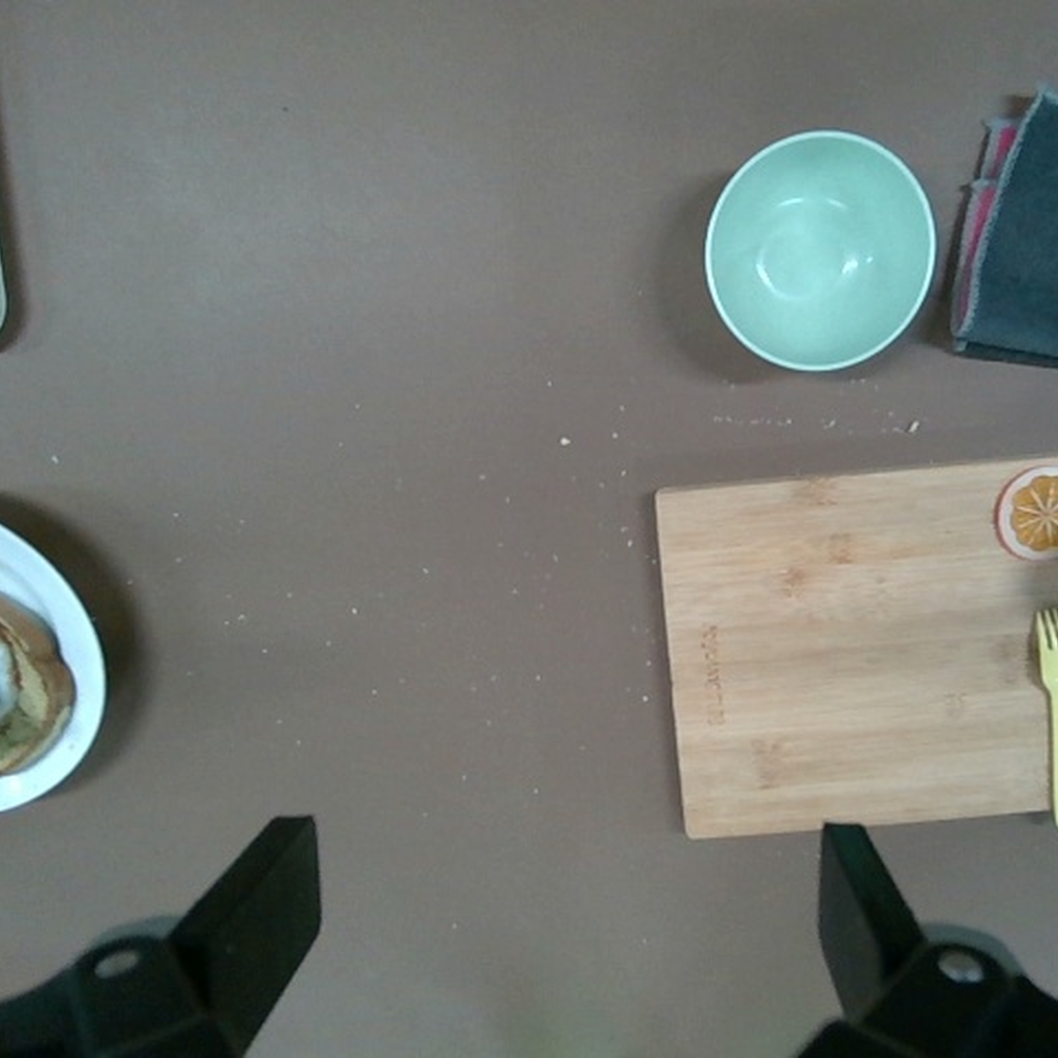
- the blue bowl breadth: 4.6 inches
- depth reading for the blue bowl: 18.8 inches
